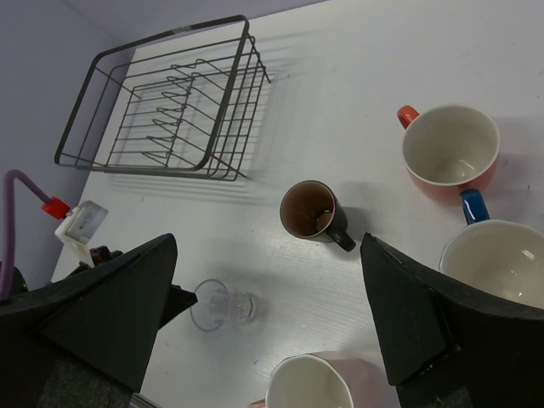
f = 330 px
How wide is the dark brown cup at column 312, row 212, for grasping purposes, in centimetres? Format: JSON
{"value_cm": 8.1}
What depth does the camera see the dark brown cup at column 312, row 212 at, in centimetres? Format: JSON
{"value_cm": 43.7}
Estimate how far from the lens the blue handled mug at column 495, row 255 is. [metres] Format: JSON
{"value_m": 0.285}
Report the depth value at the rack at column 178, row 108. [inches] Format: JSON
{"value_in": 26.8}
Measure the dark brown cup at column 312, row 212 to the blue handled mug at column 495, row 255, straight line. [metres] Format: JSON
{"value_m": 0.212}
